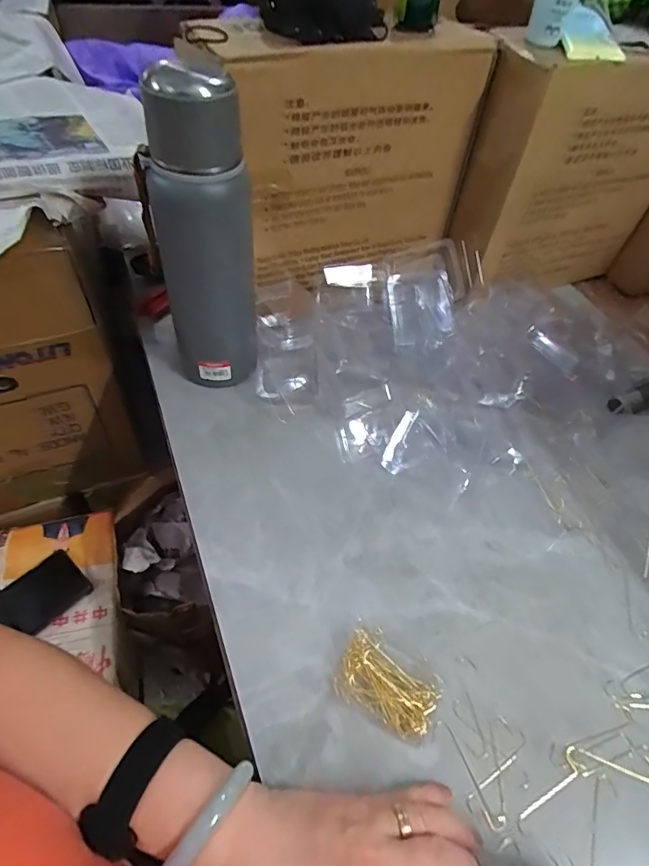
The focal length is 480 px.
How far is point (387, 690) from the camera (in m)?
0.337
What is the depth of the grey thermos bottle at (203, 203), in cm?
41.8
